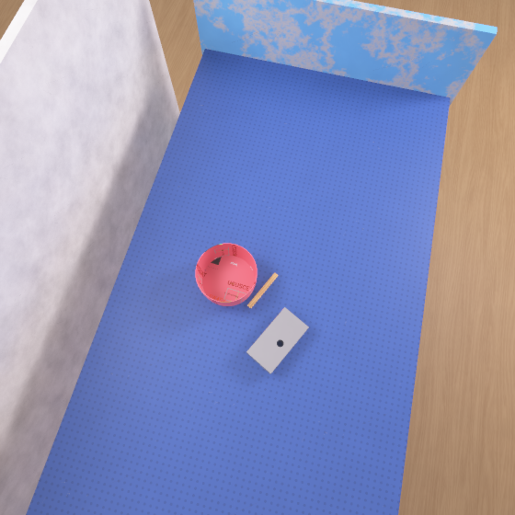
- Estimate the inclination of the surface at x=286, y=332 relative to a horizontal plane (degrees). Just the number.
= 0
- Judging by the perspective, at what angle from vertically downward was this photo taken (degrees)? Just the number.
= 19
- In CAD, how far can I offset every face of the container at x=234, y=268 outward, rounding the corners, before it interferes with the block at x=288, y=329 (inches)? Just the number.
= 2.8
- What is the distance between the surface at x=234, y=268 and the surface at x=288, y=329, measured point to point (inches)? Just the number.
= 7.0
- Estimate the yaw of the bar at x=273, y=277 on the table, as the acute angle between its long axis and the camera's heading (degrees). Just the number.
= 39
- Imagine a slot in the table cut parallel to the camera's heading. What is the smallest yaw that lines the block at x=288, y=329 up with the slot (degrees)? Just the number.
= 41
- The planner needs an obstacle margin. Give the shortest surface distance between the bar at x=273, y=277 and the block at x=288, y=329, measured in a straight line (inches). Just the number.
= 2.1
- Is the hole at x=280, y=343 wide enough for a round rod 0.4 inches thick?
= yes
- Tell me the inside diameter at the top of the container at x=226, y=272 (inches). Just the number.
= 4.8
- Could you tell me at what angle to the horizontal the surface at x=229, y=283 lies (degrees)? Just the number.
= 0
